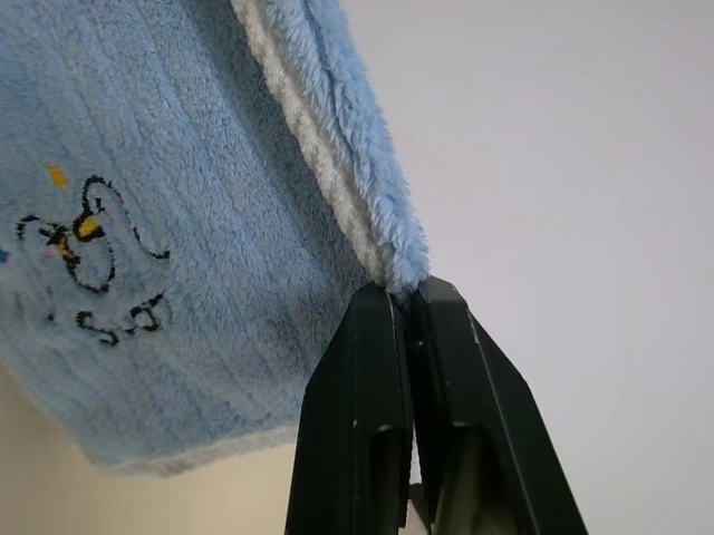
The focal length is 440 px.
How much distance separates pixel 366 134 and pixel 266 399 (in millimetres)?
81

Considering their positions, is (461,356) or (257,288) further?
(257,288)

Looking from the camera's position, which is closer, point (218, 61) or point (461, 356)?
point (461, 356)

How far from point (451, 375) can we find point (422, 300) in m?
0.017

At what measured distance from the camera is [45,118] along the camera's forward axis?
11.4cm

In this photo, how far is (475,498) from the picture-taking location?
0.212ft

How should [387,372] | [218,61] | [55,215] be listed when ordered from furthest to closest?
[55,215] → [218,61] → [387,372]

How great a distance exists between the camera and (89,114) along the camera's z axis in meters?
0.109

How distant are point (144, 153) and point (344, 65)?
0.058 m

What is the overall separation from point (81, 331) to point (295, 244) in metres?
0.091

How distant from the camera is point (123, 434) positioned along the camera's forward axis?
0.161m

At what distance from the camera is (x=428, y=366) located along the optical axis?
7.0 centimetres

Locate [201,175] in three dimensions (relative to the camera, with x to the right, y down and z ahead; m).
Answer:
(-0.037, -0.022, 0.105)

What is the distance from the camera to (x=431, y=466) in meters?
0.069

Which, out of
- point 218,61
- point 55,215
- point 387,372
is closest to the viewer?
point 387,372

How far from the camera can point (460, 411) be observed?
0.061 metres

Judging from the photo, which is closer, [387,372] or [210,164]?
[387,372]

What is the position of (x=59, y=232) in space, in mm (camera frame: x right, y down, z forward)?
(-89, -11, 132)

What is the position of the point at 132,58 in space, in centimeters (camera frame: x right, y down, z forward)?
(-5.2, -4.9, 10.2)

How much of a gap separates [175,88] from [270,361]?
7.1 cm

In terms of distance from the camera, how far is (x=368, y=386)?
0.065 metres

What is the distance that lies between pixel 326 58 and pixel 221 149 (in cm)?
3.6

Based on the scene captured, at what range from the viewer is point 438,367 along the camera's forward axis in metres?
0.068
